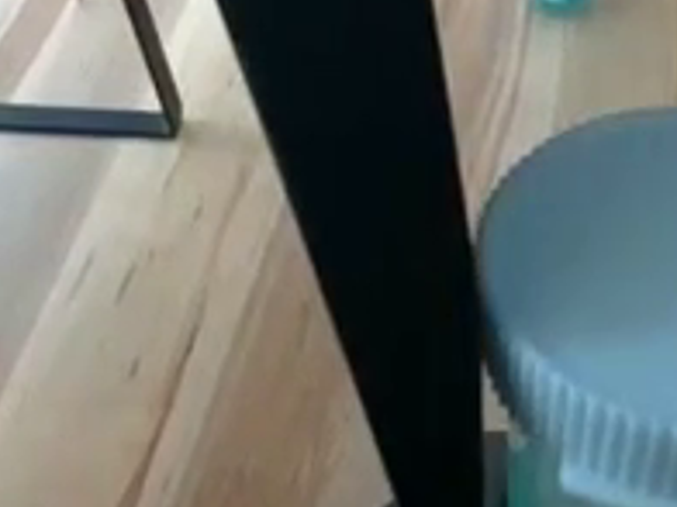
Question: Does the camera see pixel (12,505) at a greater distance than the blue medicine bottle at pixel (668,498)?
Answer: yes

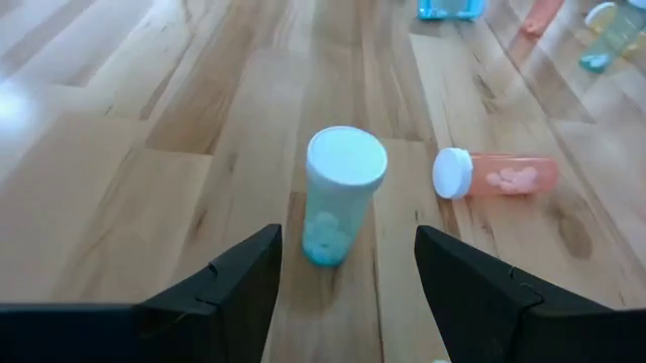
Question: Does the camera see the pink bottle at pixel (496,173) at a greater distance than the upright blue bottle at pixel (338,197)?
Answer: yes

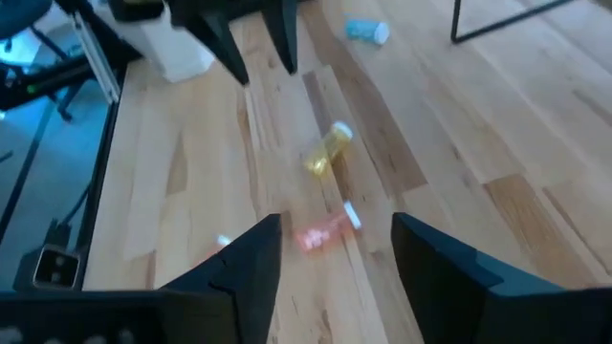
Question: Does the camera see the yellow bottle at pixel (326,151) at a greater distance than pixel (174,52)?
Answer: no

